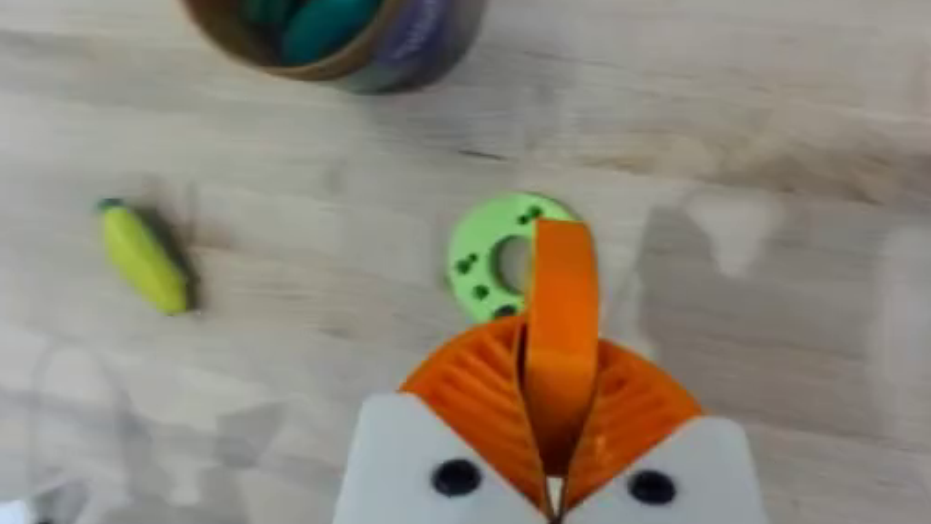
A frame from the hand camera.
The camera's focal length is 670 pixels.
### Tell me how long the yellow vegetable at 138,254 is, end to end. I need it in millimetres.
Roughly 91 mm at its longest.

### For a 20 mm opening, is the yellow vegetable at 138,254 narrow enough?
no

